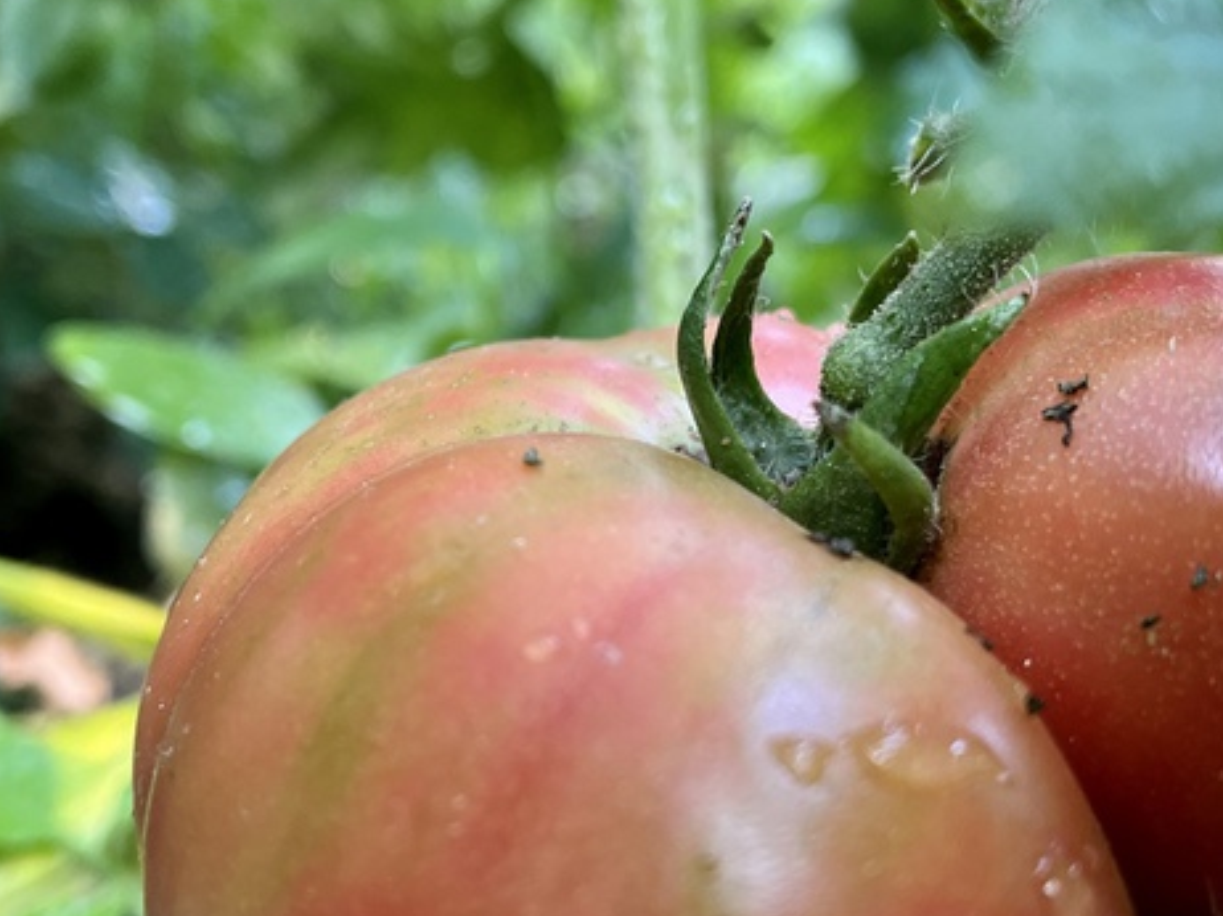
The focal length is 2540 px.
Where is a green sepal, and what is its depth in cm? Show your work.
Pixel: (705, 379)
Edges: (739, 485), (742, 205)
Apparent size = √((742 - 739)² + (485 - 205)²) = 280 px
True size ≈ 2.2 cm
Distance from the camera = focal length · true size / apparent size = 2540 · 2.2 / 280 = 20.0 cm
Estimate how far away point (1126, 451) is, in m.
0.193
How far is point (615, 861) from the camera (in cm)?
17.7
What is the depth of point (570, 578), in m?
0.186
